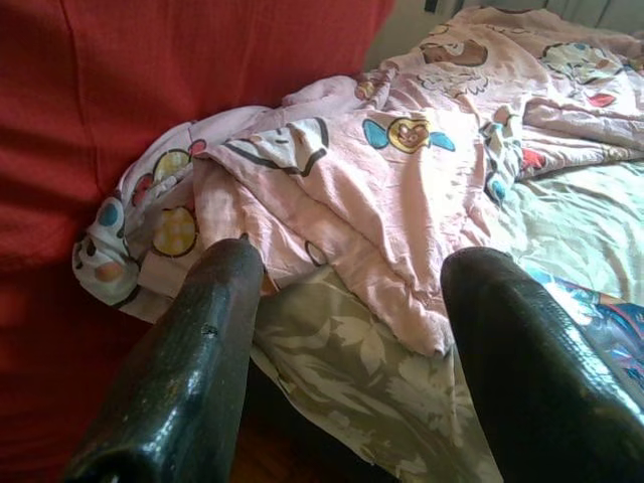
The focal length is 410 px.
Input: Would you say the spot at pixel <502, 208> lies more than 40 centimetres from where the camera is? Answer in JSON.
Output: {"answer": true}
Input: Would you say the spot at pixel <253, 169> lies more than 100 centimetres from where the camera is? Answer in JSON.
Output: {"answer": false}
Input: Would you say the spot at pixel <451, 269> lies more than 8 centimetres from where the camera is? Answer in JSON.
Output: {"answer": true}
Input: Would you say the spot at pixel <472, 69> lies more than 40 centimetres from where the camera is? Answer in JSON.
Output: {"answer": true}
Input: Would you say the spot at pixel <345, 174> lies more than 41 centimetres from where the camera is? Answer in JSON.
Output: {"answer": true}
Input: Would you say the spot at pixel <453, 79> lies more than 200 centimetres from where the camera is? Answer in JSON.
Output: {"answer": false}
